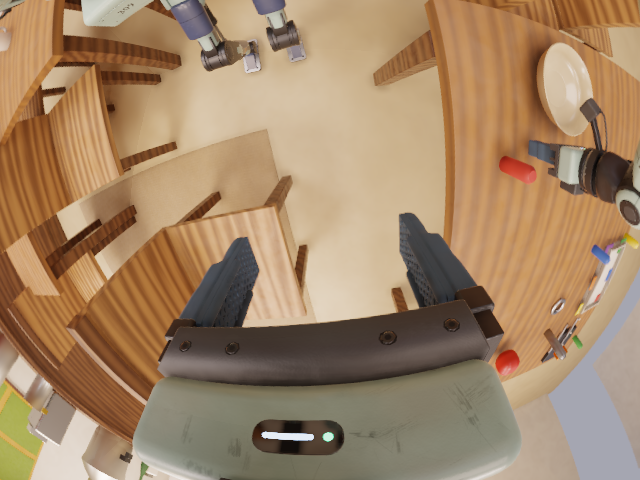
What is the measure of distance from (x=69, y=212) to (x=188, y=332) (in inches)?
90.88

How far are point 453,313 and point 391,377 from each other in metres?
0.025

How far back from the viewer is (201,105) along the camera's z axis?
935 millimetres

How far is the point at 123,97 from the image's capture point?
86.6 centimetres

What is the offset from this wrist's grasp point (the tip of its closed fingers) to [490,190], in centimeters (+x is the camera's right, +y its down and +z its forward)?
(31.2, -9.4, 21.3)

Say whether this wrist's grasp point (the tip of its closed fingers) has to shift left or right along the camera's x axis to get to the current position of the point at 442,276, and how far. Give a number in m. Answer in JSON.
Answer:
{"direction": "right", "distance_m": 0.045}

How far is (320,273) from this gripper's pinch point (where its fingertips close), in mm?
1246

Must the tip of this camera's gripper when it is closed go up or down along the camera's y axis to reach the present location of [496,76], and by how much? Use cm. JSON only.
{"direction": "up", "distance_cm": 27.6}

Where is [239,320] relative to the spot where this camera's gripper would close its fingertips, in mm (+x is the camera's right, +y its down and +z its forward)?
(-45, 39, -36)

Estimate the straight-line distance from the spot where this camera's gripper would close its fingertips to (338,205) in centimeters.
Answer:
104.4

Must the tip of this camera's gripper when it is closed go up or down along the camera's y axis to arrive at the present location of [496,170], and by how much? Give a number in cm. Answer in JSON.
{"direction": "up", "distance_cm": 12.8}

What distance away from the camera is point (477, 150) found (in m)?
0.334

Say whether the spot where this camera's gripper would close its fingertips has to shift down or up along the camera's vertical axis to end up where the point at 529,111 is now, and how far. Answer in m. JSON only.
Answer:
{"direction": "up", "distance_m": 0.238}

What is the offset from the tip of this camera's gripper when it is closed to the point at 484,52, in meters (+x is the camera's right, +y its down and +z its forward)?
(0.265, -0.308, 0.093)

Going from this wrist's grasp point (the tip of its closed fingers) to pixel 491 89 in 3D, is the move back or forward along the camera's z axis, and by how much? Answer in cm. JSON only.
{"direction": "forward", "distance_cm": 12.4}

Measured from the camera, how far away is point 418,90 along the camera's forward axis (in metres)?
0.886

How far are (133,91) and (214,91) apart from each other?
0.527 m

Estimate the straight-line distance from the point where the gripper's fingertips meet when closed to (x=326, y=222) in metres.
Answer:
1.077

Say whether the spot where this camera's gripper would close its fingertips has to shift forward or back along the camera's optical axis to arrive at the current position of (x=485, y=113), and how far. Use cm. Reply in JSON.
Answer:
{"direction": "forward", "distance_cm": 14.7}

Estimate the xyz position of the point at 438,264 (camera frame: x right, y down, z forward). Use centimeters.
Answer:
(4.9, 1.0, 9.2)
